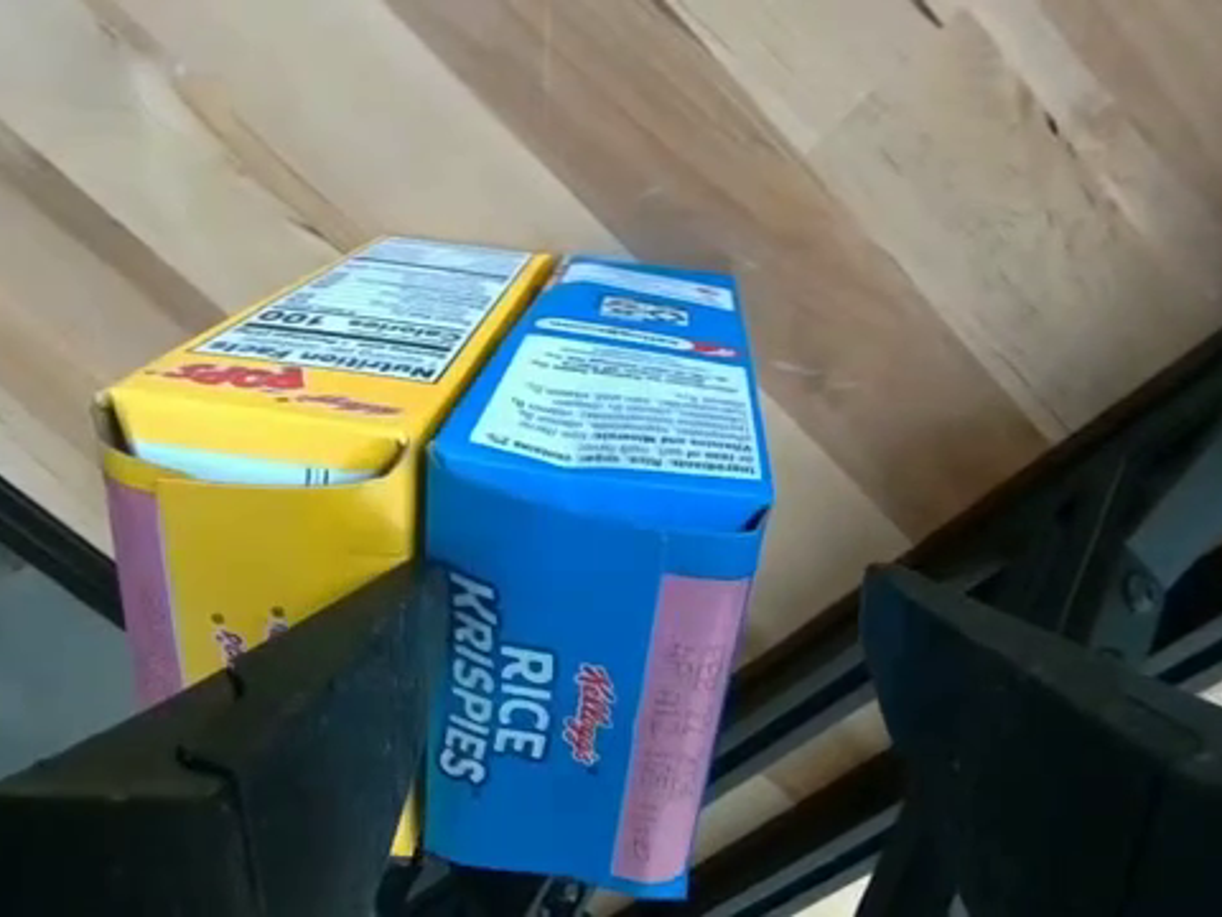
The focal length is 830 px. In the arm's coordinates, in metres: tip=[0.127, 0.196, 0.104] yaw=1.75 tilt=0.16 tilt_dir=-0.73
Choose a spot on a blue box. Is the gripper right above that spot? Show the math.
Blue box: at (604, 561)
Where the gripper would land: (645, 600)
Gap right in the picture ≈ -0.004 m
Gap up in the picture ≈ 0.009 m
Picture right, in the arm's axes = (cos(yaw), sin(yaw)) = (cos(1.75), sin(1.75)) = (-0.178, 0.984)
Picture up, in the arm's axes = (-sin(yaw), cos(yaw)) = (-0.984, -0.178)
Move = gap right × picture right + gap up × picture up = -0.004 × (-0.178, 0.984) + 0.009 × (-0.984, -0.178) = (-0.008, -0.006) m
Goal = tip + move = (0.127, 0.196) + (-0.008, -0.006) = (0.119, 0.190) m
Distance to move = √((-0.008)² + (-0.006)²) = 0.010 m
Lined up (within 0.02 m)? 0.010 < 0.02, so yes
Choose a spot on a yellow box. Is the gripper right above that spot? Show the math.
Yellow box: at (288, 510)
Where the gripper would land: (645, 600)
Gap right in the picture ≈ -0.044 m
Gap up in the picture ≈ 0.014 m
Picture right, in the arm's axes = (cos(yaw), sin(yaw)) = (cos(1.75), sin(1.75)) = (-0.178, 0.984)
Picture up, in the arm's axes = (-sin(yaw), cos(yaw)) = (-0.984, -0.178)
Move = gap right × picture right + gap up × picture up = -0.044 × (-0.178, 0.984) + 0.014 × (-0.984, -0.178) = (-0.006, -0.046) m
Goal = tip + move = (0.127, 0.196) + (-0.006, -0.046) = (0.121, 0.150) m
Distance to move = √((-0.006)² + (-0.046)²) = 0.046 m
Lined up (within 0.02 m)? 0.046 ≥ 0.02, so no
